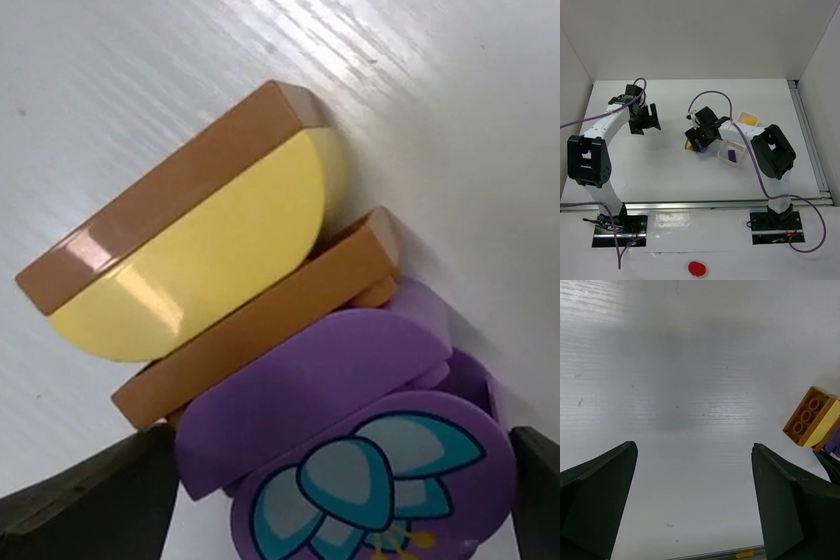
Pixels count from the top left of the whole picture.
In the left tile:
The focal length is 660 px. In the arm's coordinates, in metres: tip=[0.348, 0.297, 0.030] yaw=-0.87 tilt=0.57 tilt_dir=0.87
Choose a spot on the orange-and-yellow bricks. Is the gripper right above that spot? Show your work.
Orange-and-yellow bricks: at (201, 243)
Where the gripper would land: (339, 438)
Error right in the picture ≈ -0.022 m
Error up in the picture ≈ 0.047 m
Picture right, in the arm's axes = (cos(yaw), sin(yaw)) = (cos(-0.87), sin(-0.87)) = (0.645, -0.764)
Picture up, in the arm's axes = (-sin(yaw), cos(yaw)) = (0.764, 0.645)
Move = error right × picture right + error up × picture up = -0.022 × (0.645, -0.764) + 0.047 × (0.764, 0.645) = (0.022, 0.047) m
New position = tip + move = (0.348, 0.297) + (0.022, 0.047) = (0.370, 0.344) m
Distance to move = √(0.022² + 0.047²) = 0.052 m
Lined up (within 0.02 m)? 0.052 ≥ 0.02, so no
